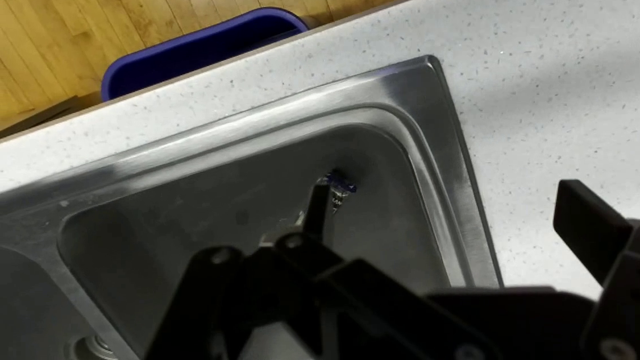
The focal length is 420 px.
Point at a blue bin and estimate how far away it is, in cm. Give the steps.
Location: (267, 25)
Endpoints: (102, 83), (294, 15)
Size in the image = √((294 - 102)² + (83 - 15)²) = 204 px
Real size ≈ 34.3 cm
Distance from the camera = focal length · real size / size in the image = 420 · 34.3 / 204 = 70.6 cm
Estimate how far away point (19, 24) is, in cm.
117.4
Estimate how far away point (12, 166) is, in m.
0.349
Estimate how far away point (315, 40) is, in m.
0.314
